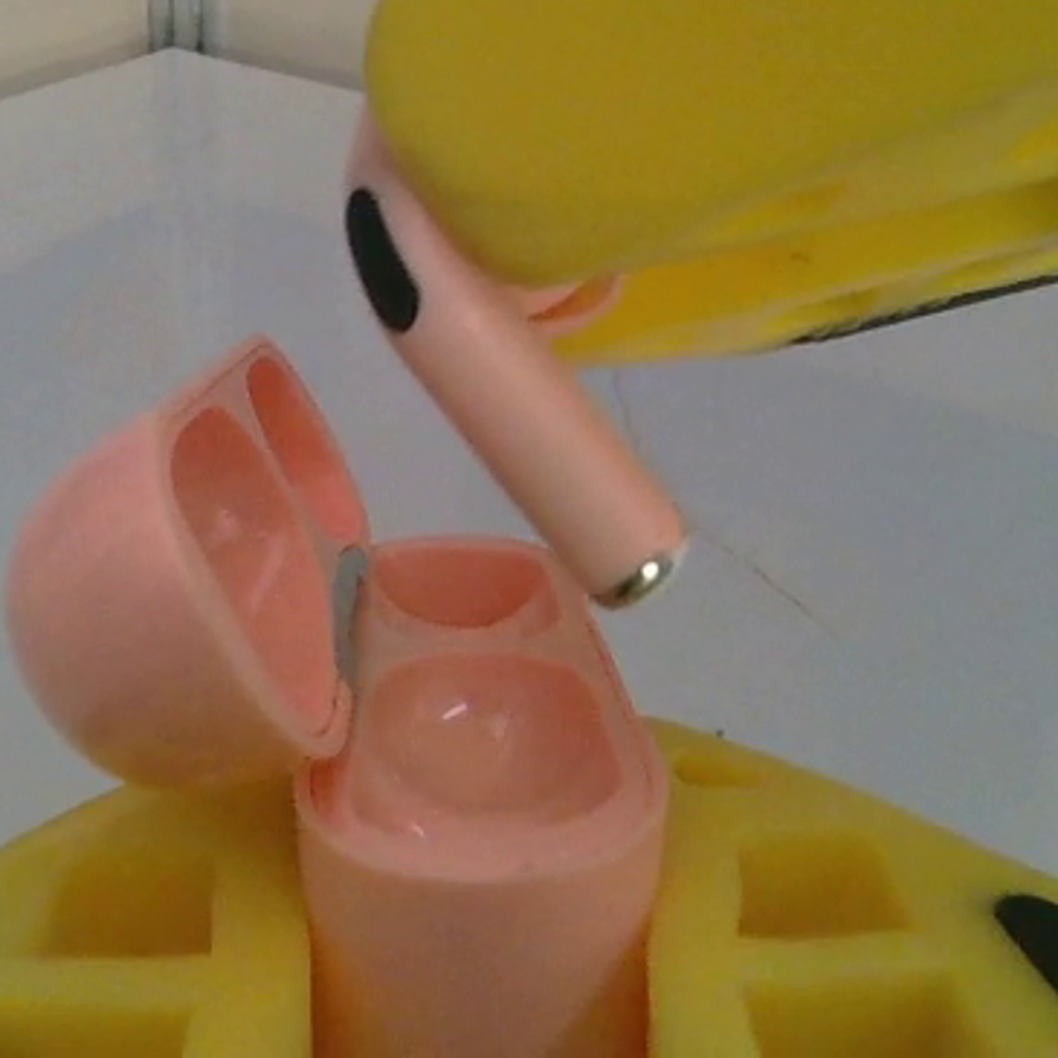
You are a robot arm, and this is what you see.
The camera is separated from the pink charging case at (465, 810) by 2.4in.
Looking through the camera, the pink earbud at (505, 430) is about 2.2in away.
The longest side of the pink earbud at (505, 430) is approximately 1.0in.
